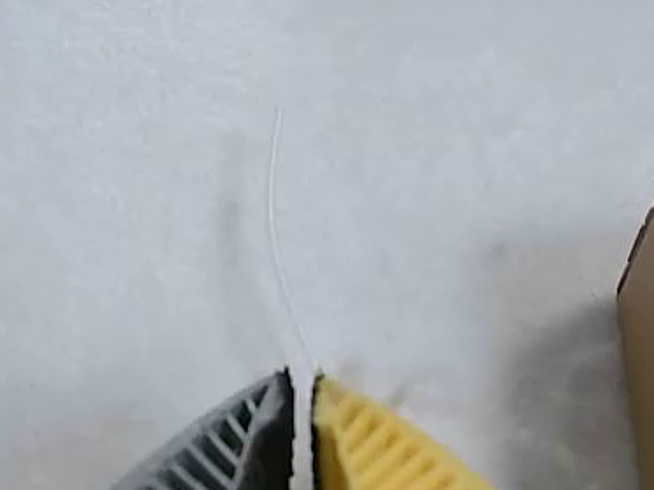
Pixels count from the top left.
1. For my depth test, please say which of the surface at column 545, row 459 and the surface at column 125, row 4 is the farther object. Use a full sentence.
Of the surface at column 545, row 459 and the surface at column 125, row 4, the camera is farther from the surface at column 125, row 4.
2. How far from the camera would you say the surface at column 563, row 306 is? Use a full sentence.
Along the camera's viewing axis, the surface at column 563, row 306 is 20.6 cm out.
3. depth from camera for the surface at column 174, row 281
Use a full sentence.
Relative to the camera, the surface at column 174, row 281 sits at a depth of 21.7 cm.
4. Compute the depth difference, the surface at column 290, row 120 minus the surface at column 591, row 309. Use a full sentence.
Behind the surface at column 591, row 309, at a greater camera distance, sits the surface at column 290, row 120, by 3.7 cm.
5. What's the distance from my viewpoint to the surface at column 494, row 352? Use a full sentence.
In camera coordinates, the surface at column 494, row 352 has a depth of 20.1 cm.
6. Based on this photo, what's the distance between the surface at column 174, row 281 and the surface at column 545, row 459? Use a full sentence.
The distance separating the surface at column 174, row 281 and the surface at column 545, row 459 is roughly 10.7 cm.
